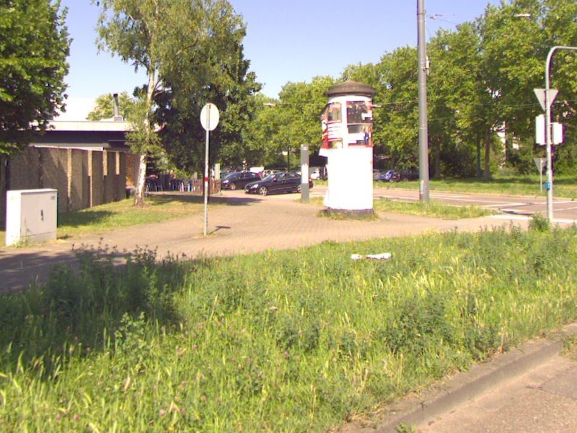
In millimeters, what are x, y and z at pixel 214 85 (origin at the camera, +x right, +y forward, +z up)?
(-3367, 27072, 5720)

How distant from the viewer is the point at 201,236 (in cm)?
1307

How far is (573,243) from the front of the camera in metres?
10.6

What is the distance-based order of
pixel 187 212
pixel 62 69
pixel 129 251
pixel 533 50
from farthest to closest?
pixel 533 50, pixel 187 212, pixel 62 69, pixel 129 251

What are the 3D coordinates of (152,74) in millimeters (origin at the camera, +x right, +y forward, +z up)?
(-5257, 22655, 5293)

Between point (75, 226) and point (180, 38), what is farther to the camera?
point (180, 38)

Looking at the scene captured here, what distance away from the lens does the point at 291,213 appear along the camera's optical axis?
2129 cm

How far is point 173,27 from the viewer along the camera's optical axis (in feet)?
67.0

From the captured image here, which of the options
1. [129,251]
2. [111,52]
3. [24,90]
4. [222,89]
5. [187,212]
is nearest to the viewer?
[129,251]

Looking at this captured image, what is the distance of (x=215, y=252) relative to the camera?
10.7 meters

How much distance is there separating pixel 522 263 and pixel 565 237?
316 cm

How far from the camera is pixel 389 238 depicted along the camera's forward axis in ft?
41.5

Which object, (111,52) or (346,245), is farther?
(111,52)

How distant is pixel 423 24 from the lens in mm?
23313

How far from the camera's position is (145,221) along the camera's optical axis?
54.3ft

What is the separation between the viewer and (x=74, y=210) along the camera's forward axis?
71.1 feet

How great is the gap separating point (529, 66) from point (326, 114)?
34697 millimetres

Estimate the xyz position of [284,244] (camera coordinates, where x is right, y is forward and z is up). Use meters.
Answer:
(-0.11, 11.83, -0.52)

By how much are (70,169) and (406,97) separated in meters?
56.7

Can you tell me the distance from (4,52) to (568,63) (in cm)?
4359

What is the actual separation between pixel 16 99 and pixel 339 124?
10.4 meters

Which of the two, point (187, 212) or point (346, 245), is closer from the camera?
point (346, 245)

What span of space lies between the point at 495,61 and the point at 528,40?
127 inches
